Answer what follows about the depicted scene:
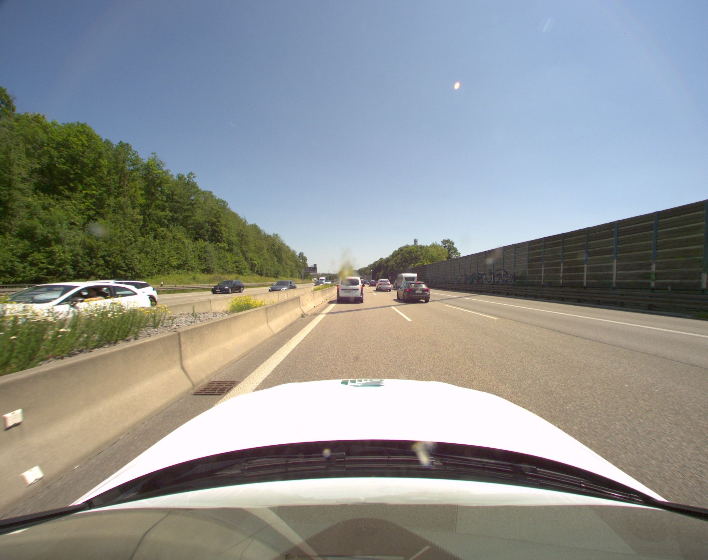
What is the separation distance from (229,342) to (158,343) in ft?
5.79

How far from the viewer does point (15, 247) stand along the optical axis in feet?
77.4

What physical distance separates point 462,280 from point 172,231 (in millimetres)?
46545

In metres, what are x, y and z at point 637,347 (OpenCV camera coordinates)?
(6.08, 1.48, 5.78)

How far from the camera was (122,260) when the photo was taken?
101 ft

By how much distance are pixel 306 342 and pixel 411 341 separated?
2625mm

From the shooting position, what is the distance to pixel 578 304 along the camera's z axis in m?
15.9

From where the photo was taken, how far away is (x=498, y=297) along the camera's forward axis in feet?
71.9

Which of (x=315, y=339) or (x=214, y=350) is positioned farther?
(x=315, y=339)

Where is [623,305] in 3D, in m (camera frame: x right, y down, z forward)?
(14.00, 1.42, 14.01)

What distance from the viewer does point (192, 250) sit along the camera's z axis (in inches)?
1875

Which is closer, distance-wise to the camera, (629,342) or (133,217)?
(629,342)

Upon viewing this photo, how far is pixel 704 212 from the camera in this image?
1170 cm

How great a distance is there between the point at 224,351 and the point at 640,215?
20.7 metres

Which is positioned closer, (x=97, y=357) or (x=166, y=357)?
(x=97, y=357)

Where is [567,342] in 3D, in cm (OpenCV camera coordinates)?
(496, 150, 630)

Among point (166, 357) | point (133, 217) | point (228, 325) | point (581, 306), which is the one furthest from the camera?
point (133, 217)

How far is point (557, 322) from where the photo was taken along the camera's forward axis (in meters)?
9.15

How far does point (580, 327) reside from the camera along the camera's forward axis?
27.1 feet

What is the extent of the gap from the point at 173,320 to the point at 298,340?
9.05ft

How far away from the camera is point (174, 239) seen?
43723mm

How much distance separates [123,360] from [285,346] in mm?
3508

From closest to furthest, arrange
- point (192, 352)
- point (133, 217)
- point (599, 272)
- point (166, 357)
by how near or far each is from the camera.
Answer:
point (166, 357) → point (192, 352) → point (599, 272) → point (133, 217)
